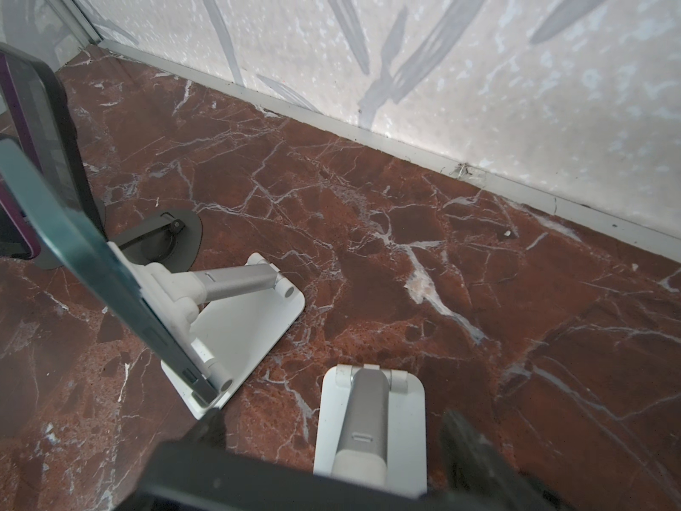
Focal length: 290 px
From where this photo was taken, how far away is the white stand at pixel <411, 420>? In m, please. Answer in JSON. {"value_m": 0.177}
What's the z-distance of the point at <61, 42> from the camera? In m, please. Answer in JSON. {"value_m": 0.513}
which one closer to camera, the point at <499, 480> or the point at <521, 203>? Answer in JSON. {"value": "point at <499, 480>"}
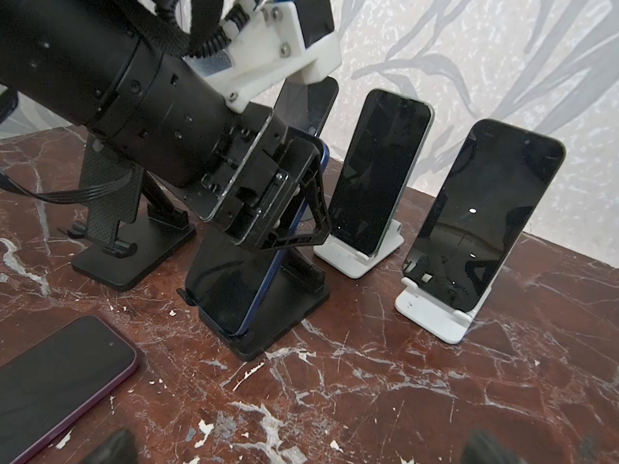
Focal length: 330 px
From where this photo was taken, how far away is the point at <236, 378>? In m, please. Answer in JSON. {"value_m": 0.254}
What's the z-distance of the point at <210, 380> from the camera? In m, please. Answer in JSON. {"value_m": 0.250}
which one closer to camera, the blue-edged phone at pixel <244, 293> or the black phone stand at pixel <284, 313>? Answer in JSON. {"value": "blue-edged phone"}
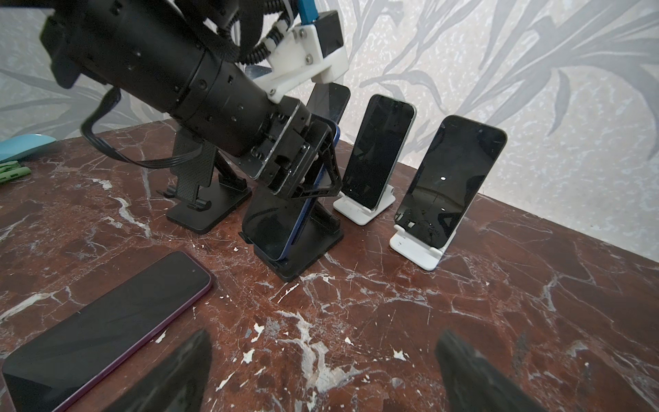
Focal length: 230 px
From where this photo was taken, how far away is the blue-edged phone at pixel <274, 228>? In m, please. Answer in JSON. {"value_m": 0.249}
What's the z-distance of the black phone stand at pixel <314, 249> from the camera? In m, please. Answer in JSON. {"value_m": 0.309}
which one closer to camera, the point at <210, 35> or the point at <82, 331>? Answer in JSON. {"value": "point at <210, 35>"}
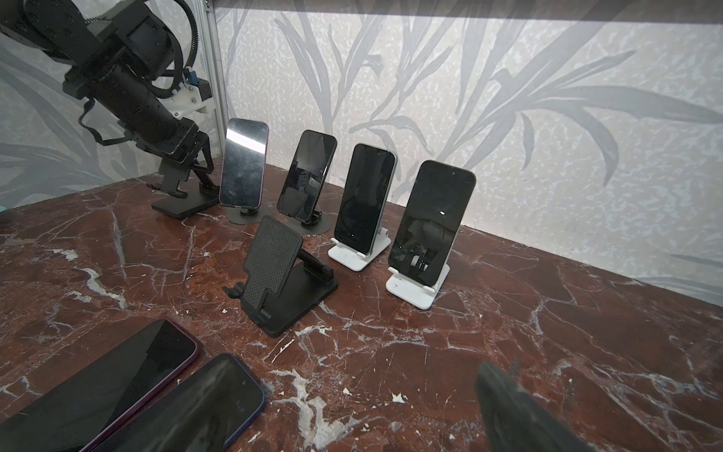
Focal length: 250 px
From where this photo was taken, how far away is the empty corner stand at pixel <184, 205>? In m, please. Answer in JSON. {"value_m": 0.492}
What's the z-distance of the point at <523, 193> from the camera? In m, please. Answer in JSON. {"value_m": 0.512}
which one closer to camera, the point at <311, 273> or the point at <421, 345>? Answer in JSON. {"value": "point at <421, 345>"}
